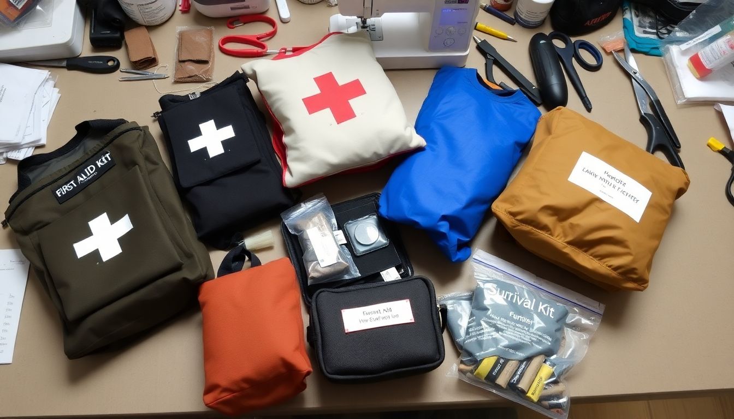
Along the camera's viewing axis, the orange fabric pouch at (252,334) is 73 centimeters out.
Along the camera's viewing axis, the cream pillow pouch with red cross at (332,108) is 85 centimeters out.
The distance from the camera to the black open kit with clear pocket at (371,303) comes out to 76 centimeters.
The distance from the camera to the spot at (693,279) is 83 centimeters.
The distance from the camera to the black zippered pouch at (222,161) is 83 centimeters.
